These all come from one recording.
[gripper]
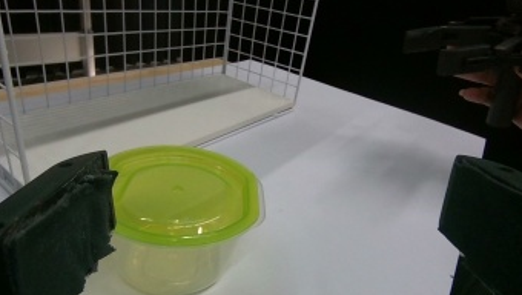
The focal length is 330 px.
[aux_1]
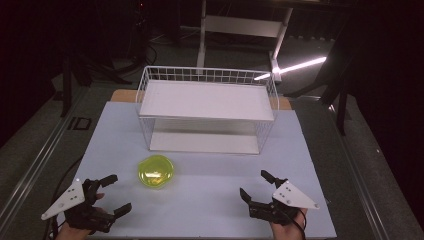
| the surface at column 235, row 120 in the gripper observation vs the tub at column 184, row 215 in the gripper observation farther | The surface at column 235, row 120 in the gripper observation. |
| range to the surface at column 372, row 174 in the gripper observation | 40.1 cm. |
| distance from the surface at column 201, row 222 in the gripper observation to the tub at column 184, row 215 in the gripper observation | 1.1 cm. |
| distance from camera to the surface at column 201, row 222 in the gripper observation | 18.5 cm. |
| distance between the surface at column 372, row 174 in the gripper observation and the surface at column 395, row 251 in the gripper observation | 12.9 cm. |
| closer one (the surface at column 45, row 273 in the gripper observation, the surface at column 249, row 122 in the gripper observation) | The surface at column 45, row 273 in the gripper observation. |
